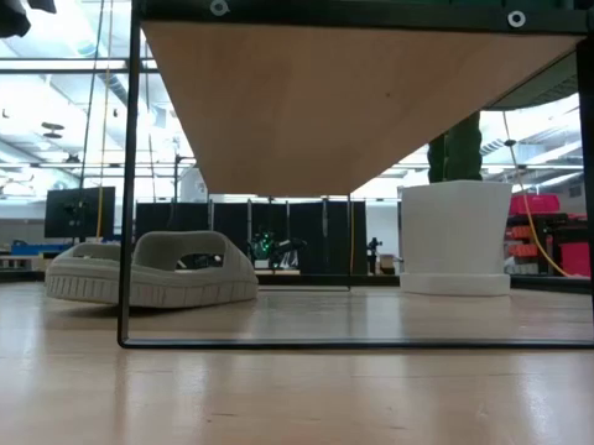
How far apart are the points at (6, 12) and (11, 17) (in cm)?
1.1
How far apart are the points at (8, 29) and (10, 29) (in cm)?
0.3
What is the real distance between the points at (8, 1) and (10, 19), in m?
0.02
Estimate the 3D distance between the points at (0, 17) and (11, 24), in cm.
1.8
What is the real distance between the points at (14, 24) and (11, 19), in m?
0.009
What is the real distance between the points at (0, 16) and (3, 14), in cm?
0.4
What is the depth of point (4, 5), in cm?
41.7
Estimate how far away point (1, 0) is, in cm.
41.0
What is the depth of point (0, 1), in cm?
40.9
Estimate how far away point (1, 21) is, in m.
0.43
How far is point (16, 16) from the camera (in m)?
0.44
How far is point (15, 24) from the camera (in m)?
0.45
